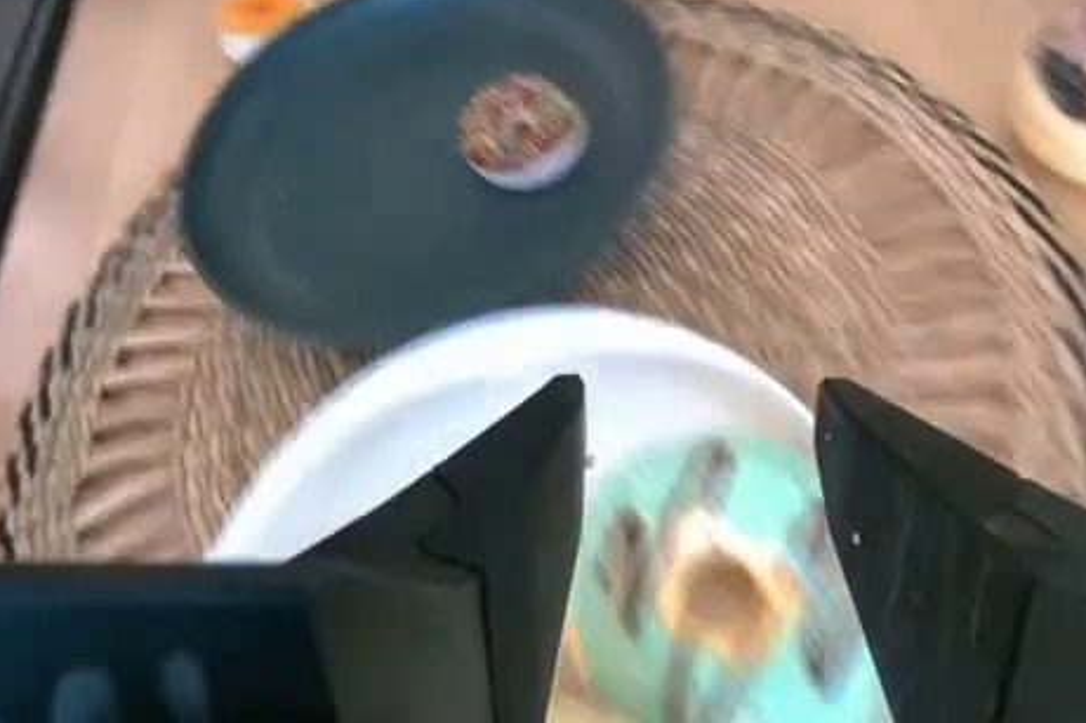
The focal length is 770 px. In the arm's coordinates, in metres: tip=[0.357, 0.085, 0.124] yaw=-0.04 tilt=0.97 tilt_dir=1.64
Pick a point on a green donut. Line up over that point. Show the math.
Green donut: pixel (696, 547)
Where the gripper would land: (740, 587)
Gap right in the picture ≈ -0.010 m
Gap up in the picture ≈ 0.009 m
Picture right, in the arm's axes = (cos(yaw), sin(yaw)) = (cos(-0.04), sin(-0.04)) = (0.999, -0.040)
Picture up, in the arm's axes = (-sin(yaw), cos(yaw)) = (0.040, 0.999)
Move = gap right × picture right + gap up × picture up = -0.010 × (0.999, -0.040) + 0.009 × (0.040, 0.999) = (-0.010, 0.009) m
New position = tip + move = (0.357, 0.085) + (-0.010, 0.009) = (0.347, 0.094) m
Distance to move = √((-0.010)² + 0.009²) = 0.013 m
Already lined up (within 0.02 m)? 0.013 < 0.02, so yes
